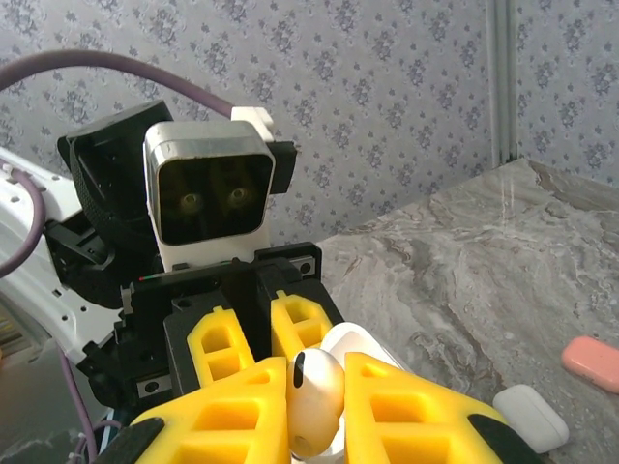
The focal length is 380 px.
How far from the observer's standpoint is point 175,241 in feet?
0.486

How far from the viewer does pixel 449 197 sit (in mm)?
738

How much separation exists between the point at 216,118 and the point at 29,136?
288 millimetres

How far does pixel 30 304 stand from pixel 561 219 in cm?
71.4

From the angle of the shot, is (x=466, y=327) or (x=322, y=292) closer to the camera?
(x=322, y=292)

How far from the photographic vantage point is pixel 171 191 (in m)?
0.129

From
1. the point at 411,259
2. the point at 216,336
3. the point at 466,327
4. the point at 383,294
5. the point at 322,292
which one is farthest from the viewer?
the point at 411,259

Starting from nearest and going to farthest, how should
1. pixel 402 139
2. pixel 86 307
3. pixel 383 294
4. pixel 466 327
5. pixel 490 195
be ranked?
pixel 86 307 < pixel 466 327 < pixel 383 294 < pixel 490 195 < pixel 402 139

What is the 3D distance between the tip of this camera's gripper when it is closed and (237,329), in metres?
0.054

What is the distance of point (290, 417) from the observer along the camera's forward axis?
0.083 meters

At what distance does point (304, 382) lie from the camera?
0.275ft

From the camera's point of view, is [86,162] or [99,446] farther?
[99,446]

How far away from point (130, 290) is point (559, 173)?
2.546 ft

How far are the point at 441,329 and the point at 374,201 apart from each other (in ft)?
1.275

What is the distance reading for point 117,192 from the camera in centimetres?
19.4

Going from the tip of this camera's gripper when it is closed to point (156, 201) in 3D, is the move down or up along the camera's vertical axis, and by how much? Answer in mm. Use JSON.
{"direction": "up", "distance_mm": 46}

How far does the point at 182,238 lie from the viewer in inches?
5.86

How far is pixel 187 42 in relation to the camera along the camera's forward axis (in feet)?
1.936

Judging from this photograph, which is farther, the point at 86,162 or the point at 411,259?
the point at 411,259

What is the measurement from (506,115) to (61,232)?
2.730ft

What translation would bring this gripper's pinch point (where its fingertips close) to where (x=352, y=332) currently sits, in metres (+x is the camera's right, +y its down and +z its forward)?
(0.012, -0.004, 0.024)

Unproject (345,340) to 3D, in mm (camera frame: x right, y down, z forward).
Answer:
(11, 34, 119)

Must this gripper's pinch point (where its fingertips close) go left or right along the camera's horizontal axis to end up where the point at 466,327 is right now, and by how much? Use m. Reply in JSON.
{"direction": "right", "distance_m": 0.192}

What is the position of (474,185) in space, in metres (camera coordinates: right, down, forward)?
(0.326, -0.094, 0.750)

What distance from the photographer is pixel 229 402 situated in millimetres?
71

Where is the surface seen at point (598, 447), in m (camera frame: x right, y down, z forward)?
(0.247, 0.184, 0.322)

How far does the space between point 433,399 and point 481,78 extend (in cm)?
84.3
